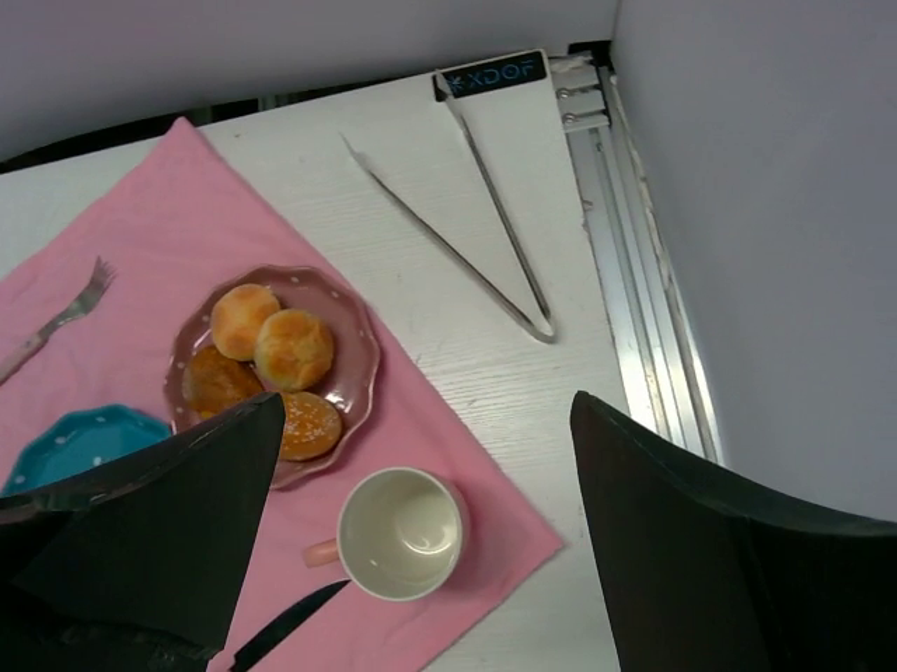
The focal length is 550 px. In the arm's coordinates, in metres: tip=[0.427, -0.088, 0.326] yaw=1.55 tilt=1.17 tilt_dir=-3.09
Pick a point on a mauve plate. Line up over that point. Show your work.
Mauve plate: pixel (362, 336)
Going straight down, the gripper lands at: (500, 467)
Gap right in the image ≈ -0.117 m
Gap up in the image ≈ 0.110 m
Image right, in the arm's axes = (cos(yaw), sin(yaw)) = (cos(1.55), sin(1.55)) = (0.021, 1.000)
Image up, in the arm's axes = (-sin(yaw), cos(yaw)) = (-1.000, 0.021)
Move = gap right * image right + gap up * image up = -0.117 * (0.021, 1.000) + 0.110 * (-1.000, 0.021) = (-0.112, -0.115) m
Goal = tip + move = (0.427, -0.088) + (-0.112, -0.115) = (0.315, -0.203) m
Distance to move = sqrt((-0.112)^2 + (-0.115)^2) = 0.161 m
Lined up already (within 0.02 m)? 0.161 >= 0.02, so no
